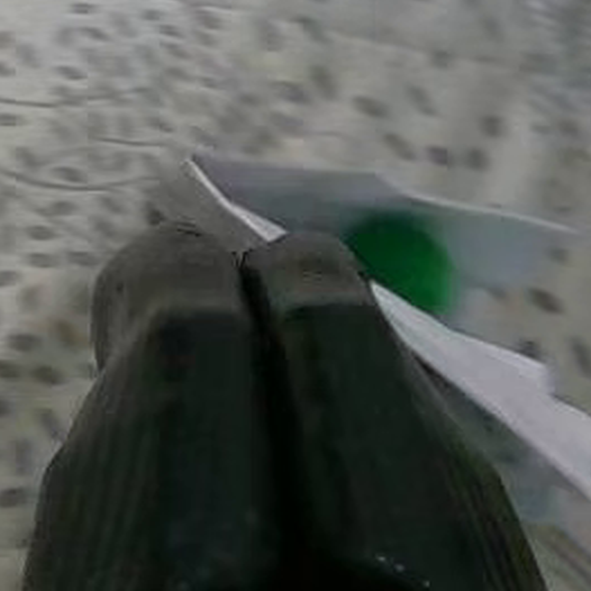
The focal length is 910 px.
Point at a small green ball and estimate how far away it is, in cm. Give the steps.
Position in the image: (396, 246)
Edges: (372, 217), (444, 309)
Apparent size = sqrt((444 - 372)**2 + (309 - 217)**2) = 117 px
True size ~ 2.1 cm
Distance = focal length * true size / apparent size = 910 * 2.1 / 117 = 16.3 cm
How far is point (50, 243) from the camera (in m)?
0.144
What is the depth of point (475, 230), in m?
0.173
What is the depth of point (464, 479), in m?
0.065
